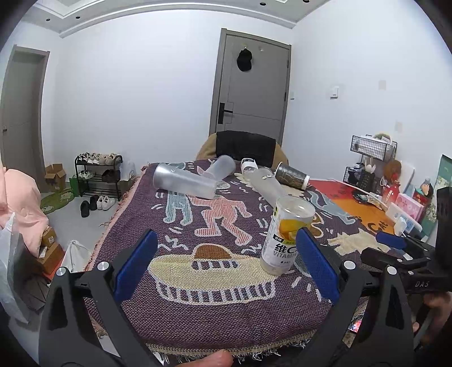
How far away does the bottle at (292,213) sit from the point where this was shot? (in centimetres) 21.9 cm.
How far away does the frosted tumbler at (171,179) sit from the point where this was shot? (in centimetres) 49.6 cm.
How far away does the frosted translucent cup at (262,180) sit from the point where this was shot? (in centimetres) 53.7 cm.
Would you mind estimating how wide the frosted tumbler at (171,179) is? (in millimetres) 68 mm.
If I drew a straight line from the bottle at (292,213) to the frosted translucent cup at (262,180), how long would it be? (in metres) 0.323 m.
